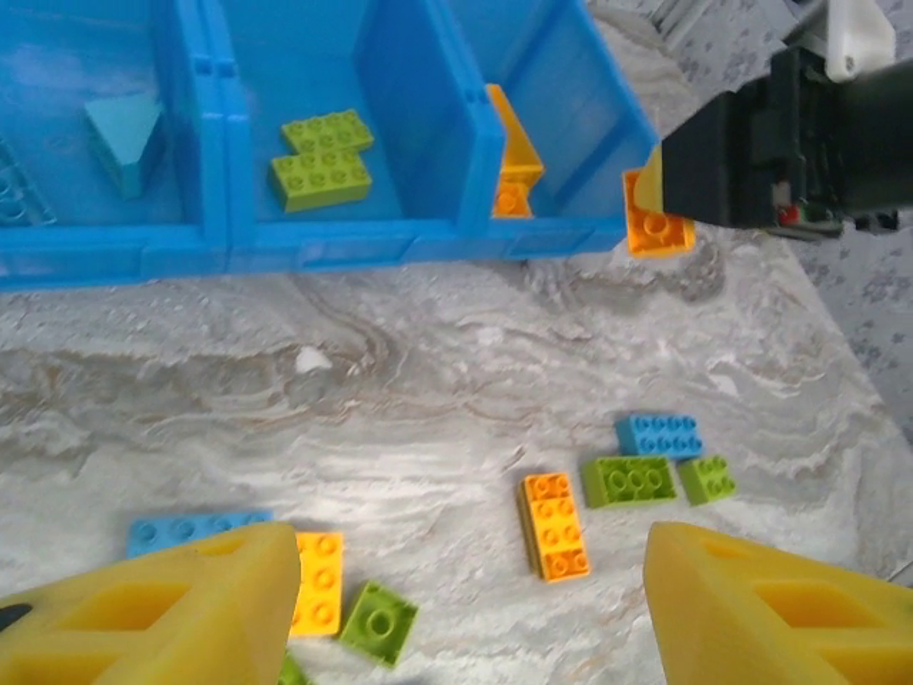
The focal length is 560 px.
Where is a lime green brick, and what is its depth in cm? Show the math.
Location: (308, 181)
Endpoints: (272, 186), (368, 172)
Span in the image = sqrt((368 - 272)**2 + (186 - 172)**2) = 97 px
Real span ~ 6.7 cm
Depth = focal length * real span / span in the image = 560 * 6.7 / 97 = 38.7 cm
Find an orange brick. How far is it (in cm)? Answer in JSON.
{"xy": [318, 607], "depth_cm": 27.3}
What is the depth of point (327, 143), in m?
0.412
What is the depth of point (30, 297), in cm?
29.7
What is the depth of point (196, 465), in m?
0.296
